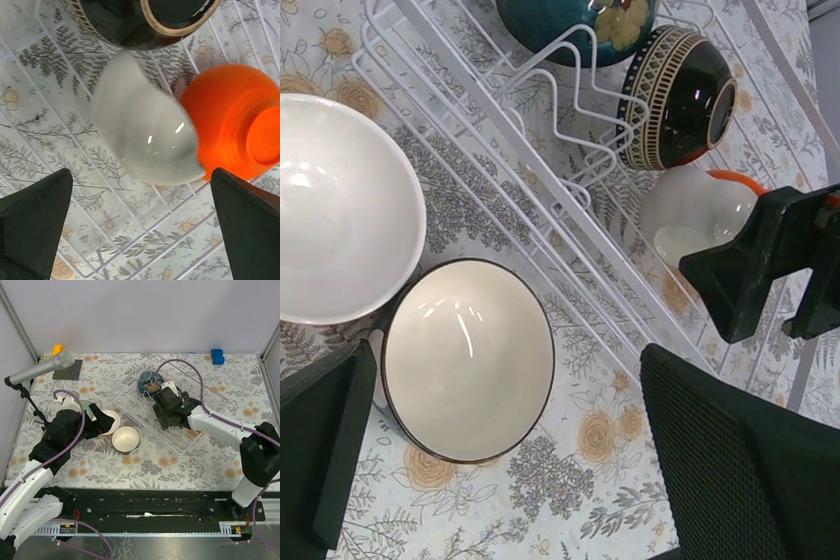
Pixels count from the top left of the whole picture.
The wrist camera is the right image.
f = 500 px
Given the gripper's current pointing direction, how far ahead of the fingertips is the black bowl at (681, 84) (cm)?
Approximately 25.6 cm.

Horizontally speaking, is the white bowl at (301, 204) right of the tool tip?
No.

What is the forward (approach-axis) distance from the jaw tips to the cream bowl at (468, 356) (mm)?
Approximately 104 mm.

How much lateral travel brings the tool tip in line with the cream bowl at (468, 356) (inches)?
1.1 in left.

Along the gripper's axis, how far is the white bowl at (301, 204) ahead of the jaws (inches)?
Approximately 5.5 in.

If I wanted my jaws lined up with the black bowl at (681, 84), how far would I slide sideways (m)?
0.123 m right.

